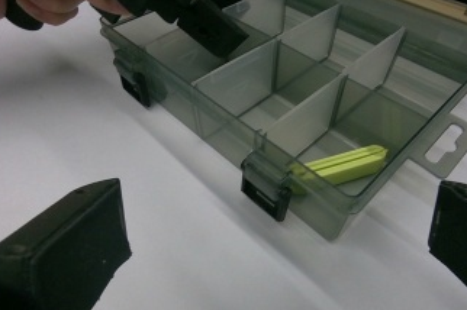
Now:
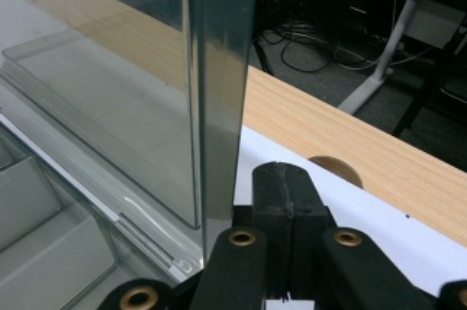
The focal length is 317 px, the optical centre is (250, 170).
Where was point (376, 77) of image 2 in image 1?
out of view
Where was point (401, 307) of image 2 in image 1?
on the gripper
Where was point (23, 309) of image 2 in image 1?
[360, 82]
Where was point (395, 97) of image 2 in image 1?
out of view
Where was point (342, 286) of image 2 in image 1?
on the gripper
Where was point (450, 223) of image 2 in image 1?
out of view
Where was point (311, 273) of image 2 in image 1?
on the gripper
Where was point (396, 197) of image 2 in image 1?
out of view
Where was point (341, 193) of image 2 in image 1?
out of view
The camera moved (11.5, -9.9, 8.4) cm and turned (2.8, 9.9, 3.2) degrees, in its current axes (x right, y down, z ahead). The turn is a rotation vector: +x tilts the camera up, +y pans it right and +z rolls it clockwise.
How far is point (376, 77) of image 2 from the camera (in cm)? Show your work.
Match in image 1: out of view, so can't triangulate
Estimated depth ≈ 150.8 cm
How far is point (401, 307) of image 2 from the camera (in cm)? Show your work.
Match in image 1: it moves with the camera, so can't triangulate
Estimated depth ≈ 5.1 cm
